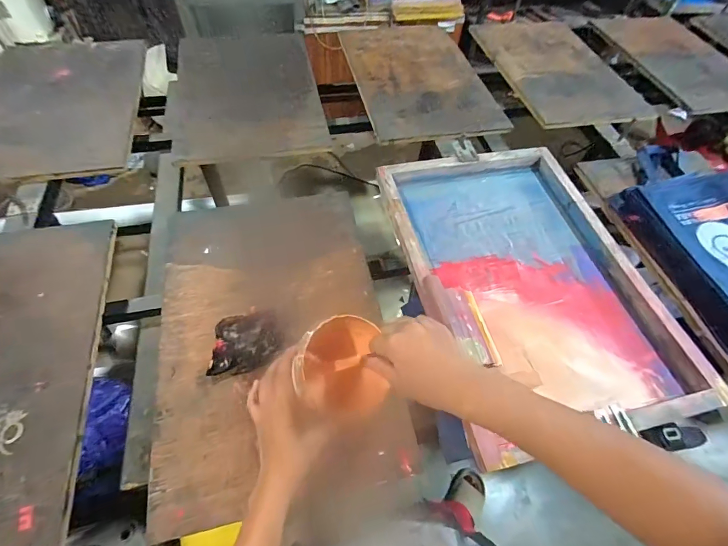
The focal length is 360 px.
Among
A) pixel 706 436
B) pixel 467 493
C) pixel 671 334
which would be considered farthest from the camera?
pixel 706 436

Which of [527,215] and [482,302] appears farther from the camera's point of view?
[527,215]

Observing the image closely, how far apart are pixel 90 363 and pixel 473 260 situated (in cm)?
74.7

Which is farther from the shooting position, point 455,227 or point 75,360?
point 455,227

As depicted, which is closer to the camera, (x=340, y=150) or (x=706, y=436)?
(x=706, y=436)

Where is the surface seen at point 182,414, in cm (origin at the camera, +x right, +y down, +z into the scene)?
(-29.0, 22.6, 57.9)

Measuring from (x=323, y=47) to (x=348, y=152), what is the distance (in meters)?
0.593

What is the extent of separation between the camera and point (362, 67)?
1173 millimetres

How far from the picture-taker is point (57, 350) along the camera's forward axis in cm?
62.6

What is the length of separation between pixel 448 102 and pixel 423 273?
2.276ft

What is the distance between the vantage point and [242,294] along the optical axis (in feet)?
2.321

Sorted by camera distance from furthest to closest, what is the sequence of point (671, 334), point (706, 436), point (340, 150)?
1. point (340, 150)
2. point (706, 436)
3. point (671, 334)

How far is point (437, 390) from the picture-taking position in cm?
35.6

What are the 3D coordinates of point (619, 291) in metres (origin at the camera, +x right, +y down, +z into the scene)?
(0.524, 0.038, 0.741)

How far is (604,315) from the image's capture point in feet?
2.350

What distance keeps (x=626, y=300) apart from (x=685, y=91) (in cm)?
125.3

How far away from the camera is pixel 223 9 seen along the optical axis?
6.135ft

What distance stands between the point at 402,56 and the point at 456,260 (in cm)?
88.1

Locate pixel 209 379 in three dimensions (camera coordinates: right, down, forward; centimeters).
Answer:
(-26.0, 17.9, 60.9)

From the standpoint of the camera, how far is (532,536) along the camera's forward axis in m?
1.289

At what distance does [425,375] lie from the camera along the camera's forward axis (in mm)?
360

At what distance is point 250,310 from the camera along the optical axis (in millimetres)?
691

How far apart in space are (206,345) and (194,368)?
42 mm
